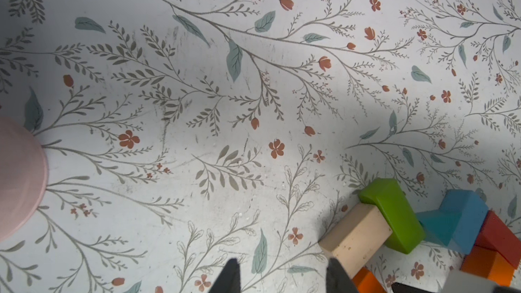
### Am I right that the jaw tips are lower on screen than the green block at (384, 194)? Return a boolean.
True.

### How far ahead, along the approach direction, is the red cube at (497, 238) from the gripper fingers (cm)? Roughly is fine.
12 centimeters.

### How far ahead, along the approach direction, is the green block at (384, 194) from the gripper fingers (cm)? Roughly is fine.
11 centimeters.

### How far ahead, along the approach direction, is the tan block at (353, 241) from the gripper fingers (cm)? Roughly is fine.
8 centimeters.

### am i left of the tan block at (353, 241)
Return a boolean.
true

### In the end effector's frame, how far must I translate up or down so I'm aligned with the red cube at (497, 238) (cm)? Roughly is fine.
For the arm to point straight at the red cube at (497, 238), its up/down shift in gripper coordinates is 12 centimeters down.

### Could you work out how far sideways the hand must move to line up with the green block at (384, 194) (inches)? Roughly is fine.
4 inches to the right, roughly.

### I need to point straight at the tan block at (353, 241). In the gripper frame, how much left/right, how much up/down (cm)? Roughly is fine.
Go 6 centimeters to the right and 8 centimeters down.

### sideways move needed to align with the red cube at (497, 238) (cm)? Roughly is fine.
I'd say 23 centimeters to the right.

